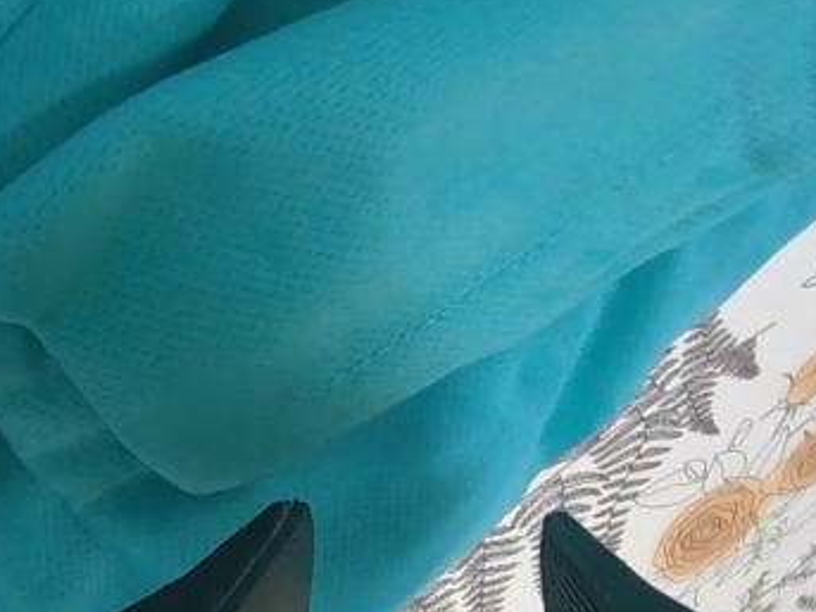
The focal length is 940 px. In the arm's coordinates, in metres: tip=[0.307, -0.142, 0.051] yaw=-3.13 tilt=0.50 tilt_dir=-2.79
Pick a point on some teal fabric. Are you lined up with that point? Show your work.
Teal fabric: at (155, 184)
Where the gripper would land: (365, 448)
Offset right in the image ≈ -0.028 m
Offset up in the image ≈ 0.063 m
Image right, in the arm's axes = (cos(yaw), sin(yaw)) = (cos(-3.13), sin(-3.13)) = (-1.000, -0.012)
Image up, in the arm's axes = (-sin(yaw), cos(yaw)) = (0.012, -1.000)
Move = offset right · image right + offset up · image up = -0.028 · (-1.000, -0.012) + 0.063 · (0.012, -1.000) = (0.029, -0.063) m
Target = tip + move = (0.307, -0.142) + (0.029, -0.063) = (0.336, -0.205) m
Distance to move = √(0.029² + (-0.063)²) = 0.069 m
Lined up (within 0.02 m)? 0.069 ≥ 0.02, so no
